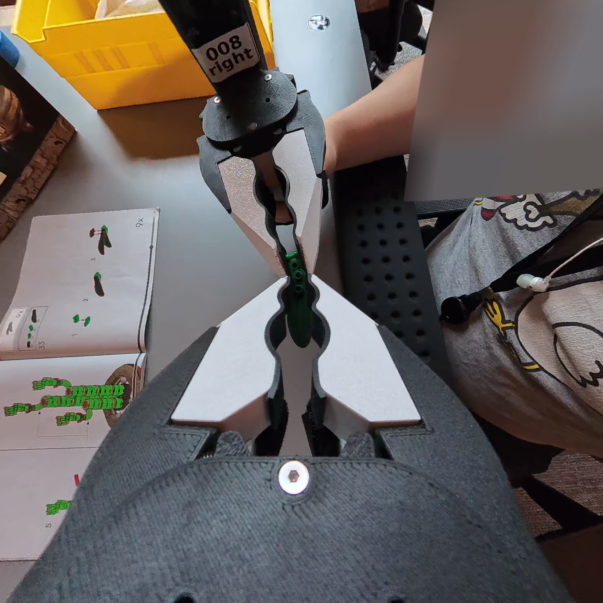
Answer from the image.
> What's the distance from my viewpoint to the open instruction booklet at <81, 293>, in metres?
0.316
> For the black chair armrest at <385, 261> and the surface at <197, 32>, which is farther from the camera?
black chair armrest at <385, 261>
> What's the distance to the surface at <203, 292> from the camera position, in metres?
0.312
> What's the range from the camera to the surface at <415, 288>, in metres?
0.282
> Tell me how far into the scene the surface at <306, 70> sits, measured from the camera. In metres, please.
0.393
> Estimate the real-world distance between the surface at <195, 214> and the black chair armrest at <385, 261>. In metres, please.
0.253
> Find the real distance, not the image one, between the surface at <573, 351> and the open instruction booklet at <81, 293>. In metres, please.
0.508
